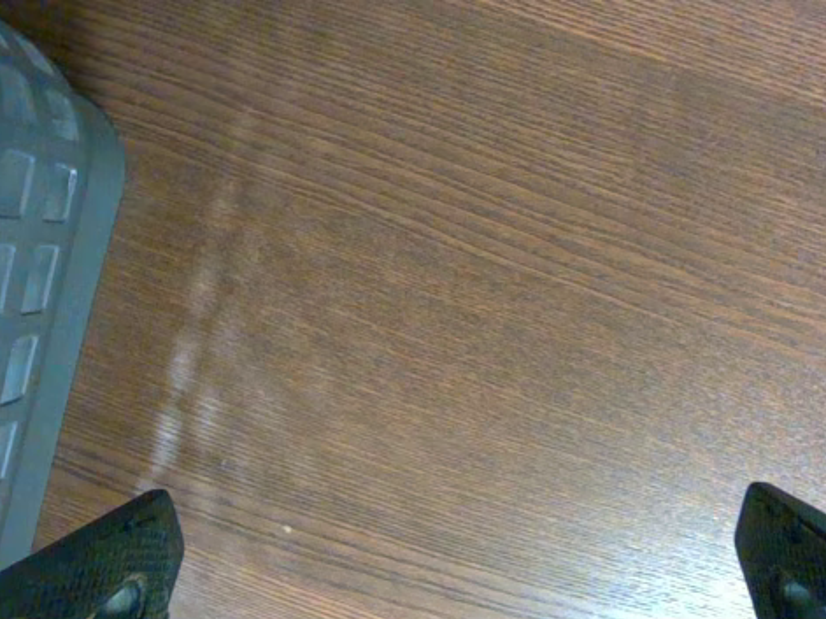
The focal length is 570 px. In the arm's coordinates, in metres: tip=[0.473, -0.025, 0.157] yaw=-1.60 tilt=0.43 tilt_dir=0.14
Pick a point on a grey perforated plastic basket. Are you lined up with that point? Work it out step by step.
Grey perforated plastic basket: at (11, 151)
Going straight down, the gripper lands at: (487, 378)
Error right in the picture ≈ -0.153 m
Error up in the picture ≈ 0.083 m
Picture right, in the arm's axes = (cos(yaw), sin(yaw)) = (cos(-1.60), sin(-1.60)) = (-0.029, -1.000)
Picture up, in the arm's axes = (-sin(yaw), cos(yaw)) = (1.000, -0.029)
Move = error right * picture right + error up * picture up = -0.153 * (-0.029, -1.000) + 0.083 * (1.000, -0.029) = (0.087, 0.151) m
Goal = tip + move = (0.473, -0.025) + (0.087, 0.151) = (0.560, 0.126) m
Length of the move = sqrt(0.087^2 + 0.151^2) = 0.174 m
Lined up (within 0.02 m)? 0.174 >= 0.02, so no
